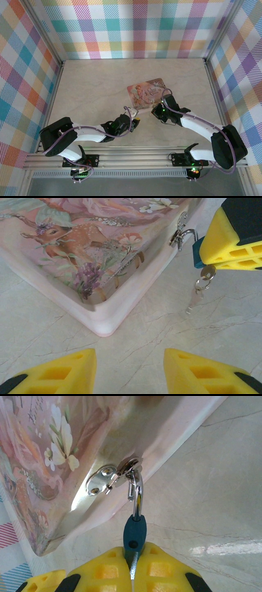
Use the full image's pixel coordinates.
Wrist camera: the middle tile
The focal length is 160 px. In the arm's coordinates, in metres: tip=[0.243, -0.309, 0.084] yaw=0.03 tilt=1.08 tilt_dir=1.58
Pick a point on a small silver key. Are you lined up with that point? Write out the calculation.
Small silver key: pixel (208, 272)
Going straight down, the gripper lands at: (127, 376)
Offset right in the picture ~ 0.067 m
Offset up in the picture ~ 0.069 m
Picture right, in the arm's axes = (cos(yaw), sin(yaw)) = (cos(0.03), sin(0.03)) = (1.000, 0.030)
Picture up, in the arm's axes = (-sin(yaw), cos(yaw)) = (-0.030, 1.000)
Move = offset right * picture right + offset up * picture up = 0.067 * (1.000, 0.030) + 0.069 * (-0.030, 1.000) = (0.065, 0.071) m
New position = tip + move = (0.243, -0.309) + (0.065, 0.071) = (0.308, -0.238) m
Length of the move = sqrt(0.065**2 + 0.071**2) = 0.096 m
Lined up (within 0.02 m)? 0.096 >= 0.02, so no
